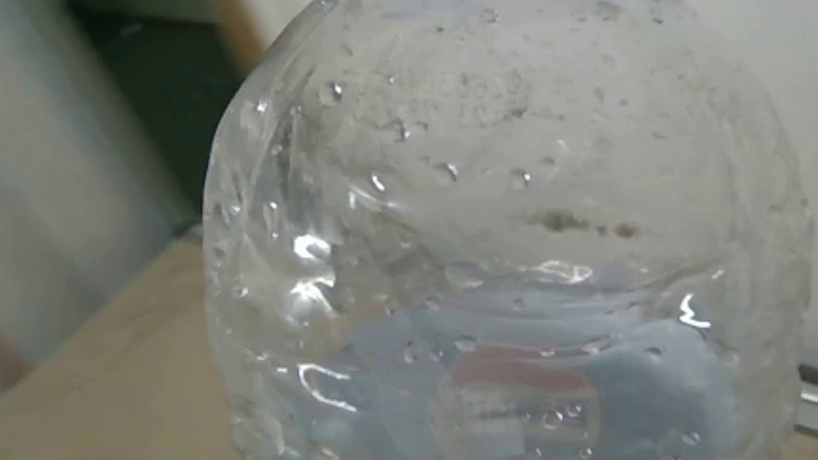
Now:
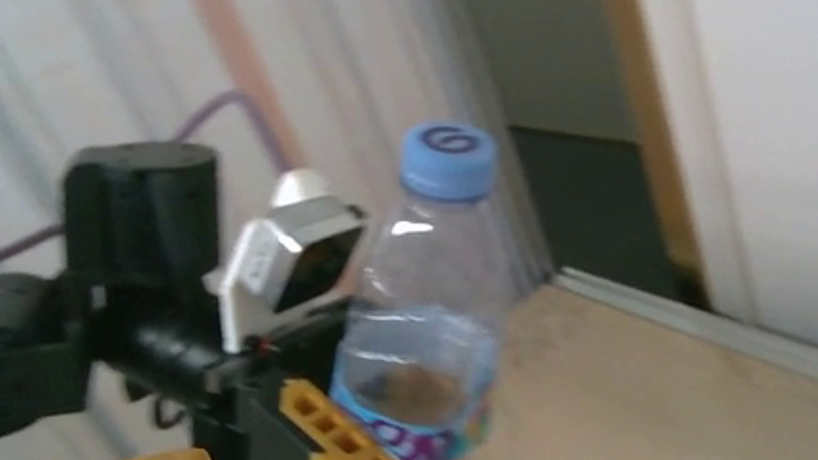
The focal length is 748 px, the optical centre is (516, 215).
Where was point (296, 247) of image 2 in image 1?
moved
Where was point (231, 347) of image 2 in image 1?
out of view
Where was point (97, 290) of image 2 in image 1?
out of view
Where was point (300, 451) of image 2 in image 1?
out of view
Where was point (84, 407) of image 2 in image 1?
out of view
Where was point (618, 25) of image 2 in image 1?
out of view
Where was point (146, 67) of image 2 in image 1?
out of view
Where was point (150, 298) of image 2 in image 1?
out of view
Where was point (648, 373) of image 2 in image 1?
hidden
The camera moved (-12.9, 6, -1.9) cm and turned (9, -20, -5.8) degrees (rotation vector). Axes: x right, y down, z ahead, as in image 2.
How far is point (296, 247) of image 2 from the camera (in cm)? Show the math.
Match in image 1: it moved, so can't triangulate
Depth by eye: about 30.3 cm
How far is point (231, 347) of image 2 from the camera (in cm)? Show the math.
Match in image 1: out of view, so can't triangulate
Depth by eye: about 32.9 cm
